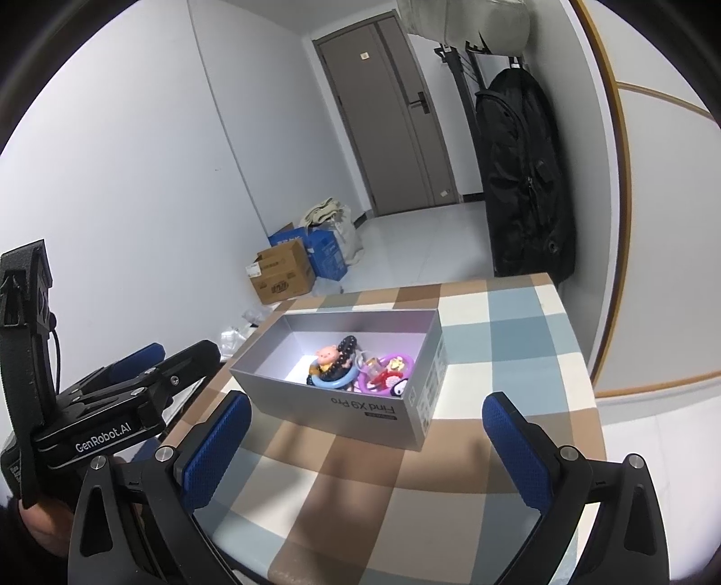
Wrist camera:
**Question:** I want to know how far the spot at 307,445 is from the camera. Report lengths in cm.
**Answer:** 22.0 cm

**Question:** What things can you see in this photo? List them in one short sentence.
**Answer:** I can see a box of colourful trinkets on a checked tablecloth, gripper parts, cartons on the floor, a black bag and a door.

**Question:** How much farther from the camera is the spot near 387,377 than the spot at 408,474 in cm?
**Answer:** 6.6 cm

**Question:** Estimate depth: the grey open box near 361,412. Report lengths in cm.
**Answer:** 18.1 cm

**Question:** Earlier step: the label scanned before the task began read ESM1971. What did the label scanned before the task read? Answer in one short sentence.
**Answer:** The scanned label read ESM1971.

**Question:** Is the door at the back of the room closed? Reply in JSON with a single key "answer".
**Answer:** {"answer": "yes"}

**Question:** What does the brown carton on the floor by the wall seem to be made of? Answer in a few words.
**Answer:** Brown cardboard

**Question:** How far away does the spot at 441,499 sit from the point where this was shot in cm?
**Answer:** 14.8 cm

